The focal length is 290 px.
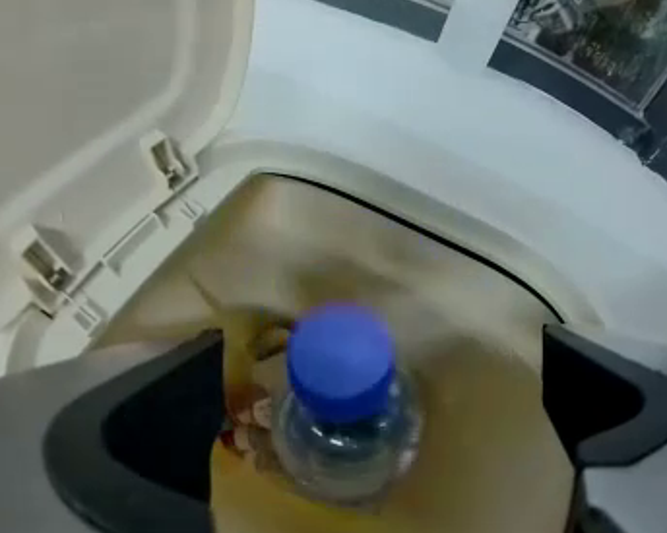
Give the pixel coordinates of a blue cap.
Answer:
(340, 398)

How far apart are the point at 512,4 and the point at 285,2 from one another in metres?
0.34

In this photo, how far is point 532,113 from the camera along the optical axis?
0.948ft

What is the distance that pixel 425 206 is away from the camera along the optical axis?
154 millimetres

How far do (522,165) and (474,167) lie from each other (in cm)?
6.3

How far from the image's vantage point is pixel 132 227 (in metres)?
0.13

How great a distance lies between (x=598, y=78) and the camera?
32.5 centimetres

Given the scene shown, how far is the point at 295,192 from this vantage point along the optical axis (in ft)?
0.55

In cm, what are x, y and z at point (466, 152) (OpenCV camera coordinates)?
(11.2, -9.4, 21.6)

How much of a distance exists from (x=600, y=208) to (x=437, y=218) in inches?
8.59

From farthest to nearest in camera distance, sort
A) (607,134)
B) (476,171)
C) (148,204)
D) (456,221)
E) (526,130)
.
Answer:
(607,134) → (526,130) → (476,171) → (456,221) → (148,204)

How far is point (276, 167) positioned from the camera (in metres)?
0.16

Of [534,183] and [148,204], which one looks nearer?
[148,204]

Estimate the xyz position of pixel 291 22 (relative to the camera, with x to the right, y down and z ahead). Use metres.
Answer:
(-0.068, -0.314, 0.301)

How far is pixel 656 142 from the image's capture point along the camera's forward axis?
260 millimetres

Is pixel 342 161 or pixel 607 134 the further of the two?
pixel 607 134

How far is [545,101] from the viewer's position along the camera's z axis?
12.33 inches
